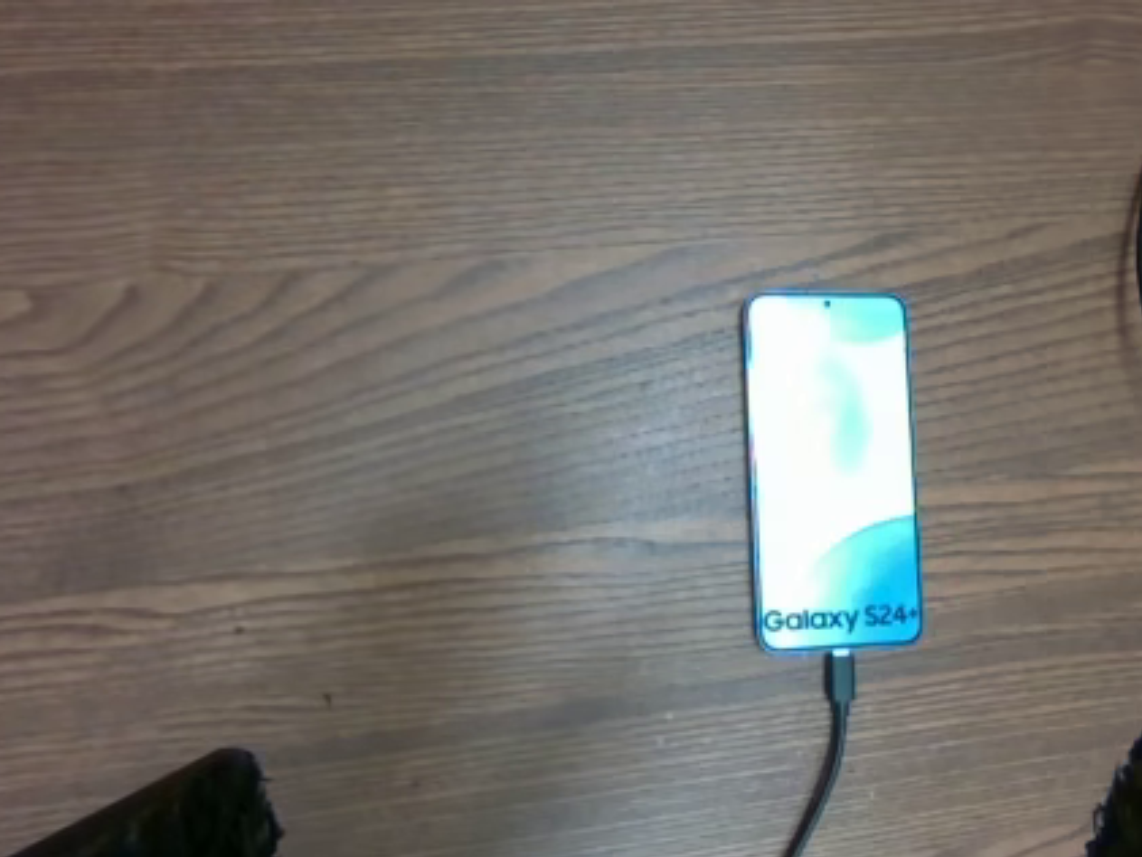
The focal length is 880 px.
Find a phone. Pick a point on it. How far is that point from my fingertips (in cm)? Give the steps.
Where the fingertips would meet: at (693, 801), depth ≈ 9.5 cm
Phone: at (823, 340), depth ≈ 39.8 cm
Forward = object depth − fingertip depth = 39.8 − 9.5 = 30.3 cm
Right of the fingertips ≈ 5.5 cm
Down from the fingertips ≈ -10.1 cm
Distance = √(forward² + right² + down²) = √(30.3² + 5.5² + (-10.1)²) = 32.4 cm
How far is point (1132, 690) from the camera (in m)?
0.420
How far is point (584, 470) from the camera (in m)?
0.385
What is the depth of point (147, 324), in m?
0.360
